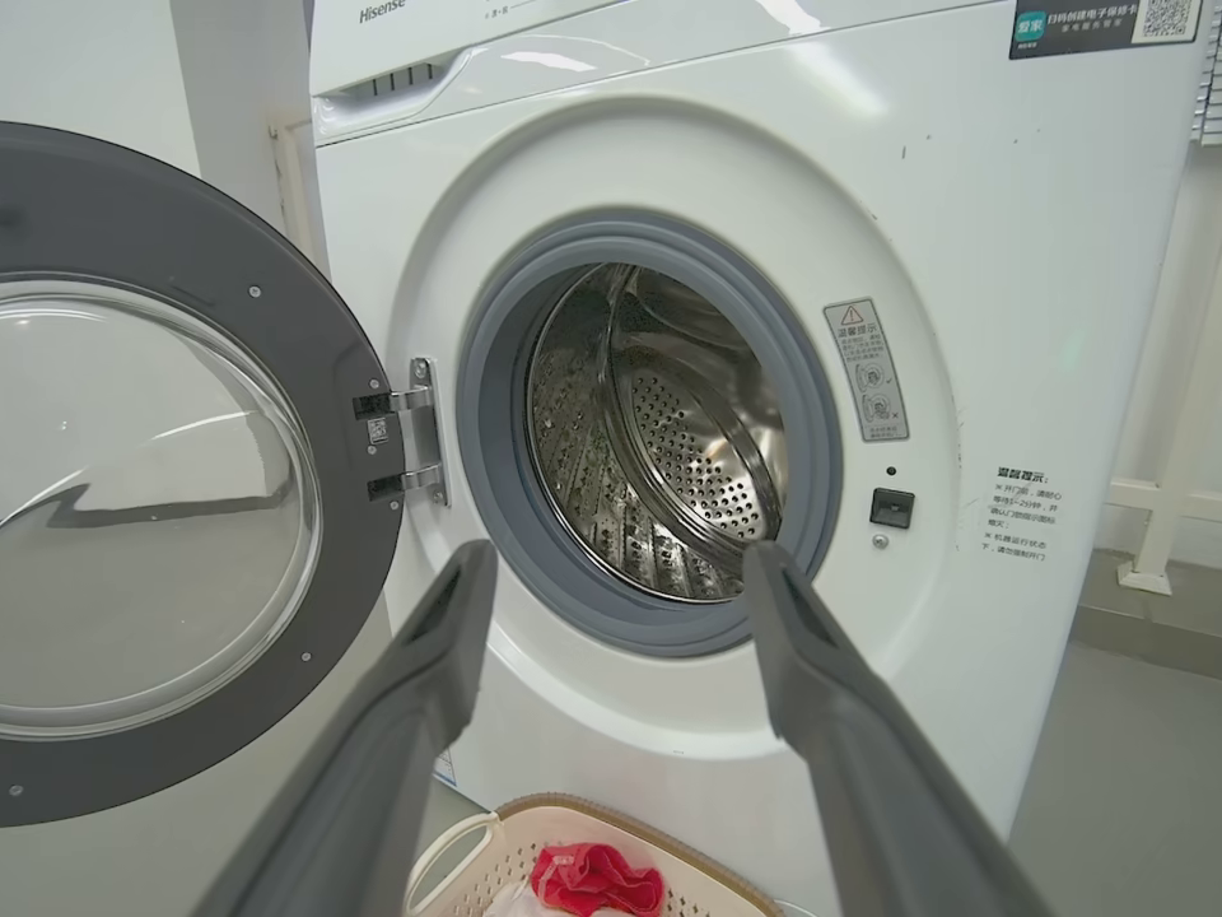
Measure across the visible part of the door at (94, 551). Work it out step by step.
Actual size: about 46.1 cm
Edge pixels: (94, 140), (94, 813)
Size in pixels = 813 - 140 = 673 px
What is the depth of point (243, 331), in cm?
45.0
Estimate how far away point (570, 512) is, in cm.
63.6
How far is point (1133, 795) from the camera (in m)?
0.72
